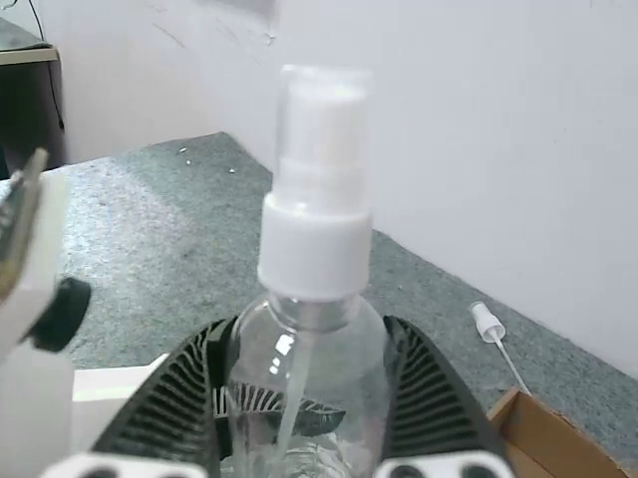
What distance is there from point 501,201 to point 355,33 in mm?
253

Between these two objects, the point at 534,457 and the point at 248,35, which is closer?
the point at 534,457

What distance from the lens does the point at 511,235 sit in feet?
1.621

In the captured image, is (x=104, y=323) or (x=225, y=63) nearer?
(x=104, y=323)

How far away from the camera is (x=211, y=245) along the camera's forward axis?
0.500 m

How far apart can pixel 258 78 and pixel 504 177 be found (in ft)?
1.214

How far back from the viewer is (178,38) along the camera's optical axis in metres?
0.731

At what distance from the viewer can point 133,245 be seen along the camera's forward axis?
490 mm

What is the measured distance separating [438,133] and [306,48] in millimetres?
208

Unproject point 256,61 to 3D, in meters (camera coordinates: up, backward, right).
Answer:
(0.250, -0.632, -0.100)

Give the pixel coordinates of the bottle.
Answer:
(304, 349)

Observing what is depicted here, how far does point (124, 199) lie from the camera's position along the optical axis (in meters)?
0.554

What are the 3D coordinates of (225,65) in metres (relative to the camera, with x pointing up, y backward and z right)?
(0.263, -0.680, -0.154)

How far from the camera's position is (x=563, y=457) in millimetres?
355

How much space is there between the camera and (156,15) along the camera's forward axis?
0.747 metres

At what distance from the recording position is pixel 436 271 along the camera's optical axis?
1.866 ft

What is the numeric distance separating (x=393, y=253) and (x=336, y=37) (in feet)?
0.899

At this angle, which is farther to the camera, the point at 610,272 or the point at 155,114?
the point at 155,114
